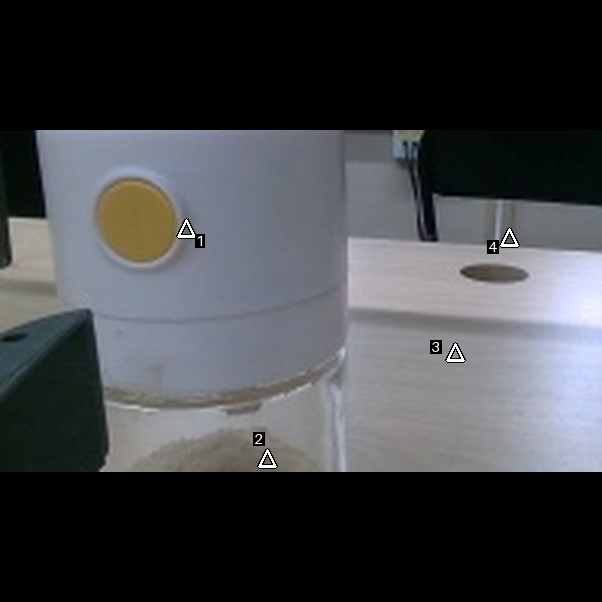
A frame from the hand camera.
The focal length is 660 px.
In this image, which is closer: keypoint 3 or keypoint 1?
Keypoint 1.
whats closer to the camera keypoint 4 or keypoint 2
Keypoint 2.
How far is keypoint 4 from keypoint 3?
Approximately 131.7cm.
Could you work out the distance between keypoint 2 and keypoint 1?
Approximately 5.3cm.
